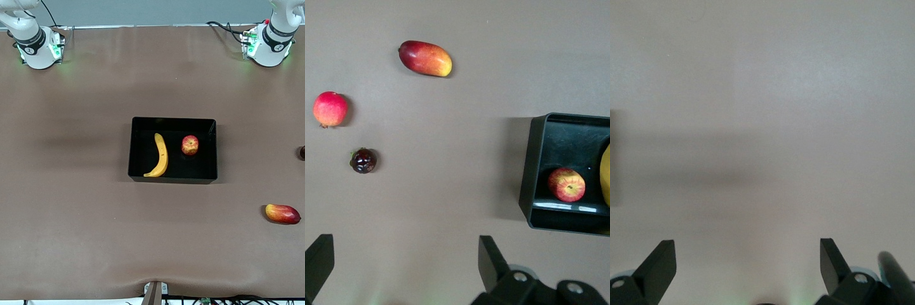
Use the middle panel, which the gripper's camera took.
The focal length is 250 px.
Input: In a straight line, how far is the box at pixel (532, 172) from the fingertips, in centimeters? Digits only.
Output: 43.5
